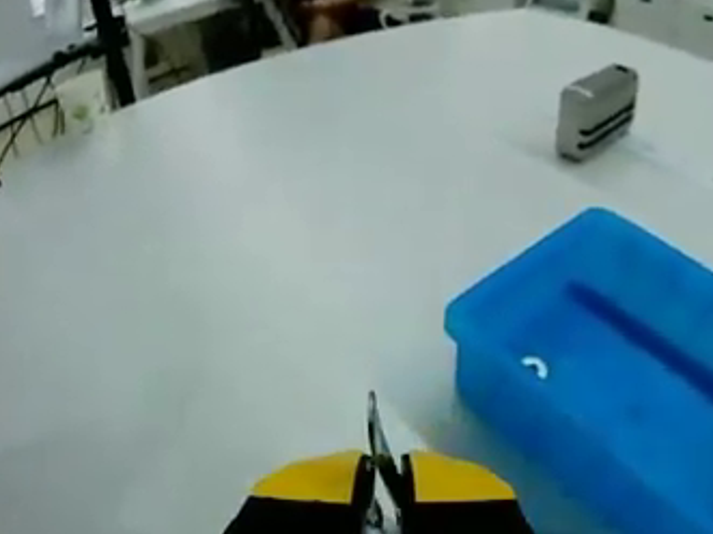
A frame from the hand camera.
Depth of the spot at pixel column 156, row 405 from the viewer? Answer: 0.214 m
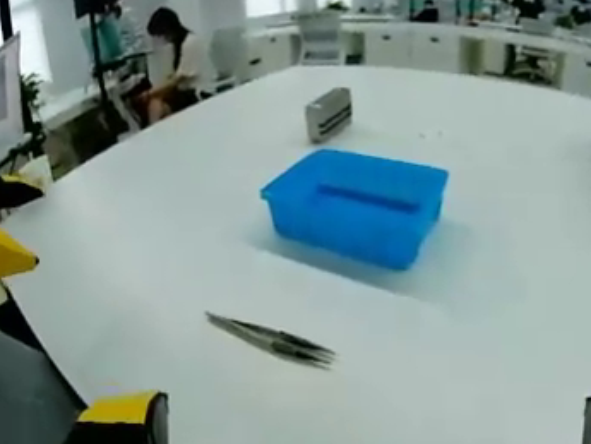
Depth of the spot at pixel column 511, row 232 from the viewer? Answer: 0.338 m
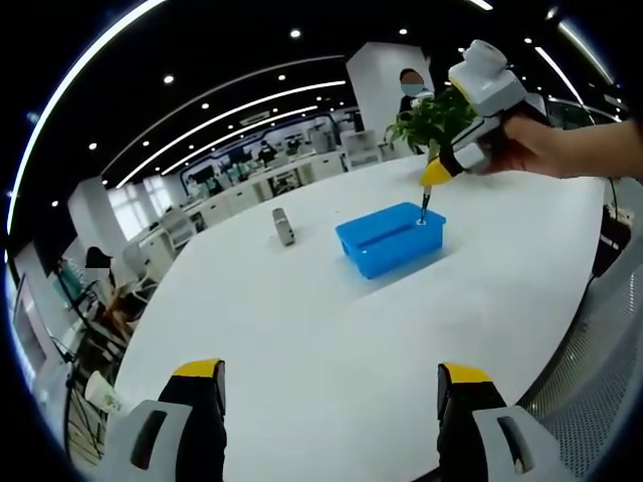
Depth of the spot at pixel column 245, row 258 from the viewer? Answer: 0.516 m
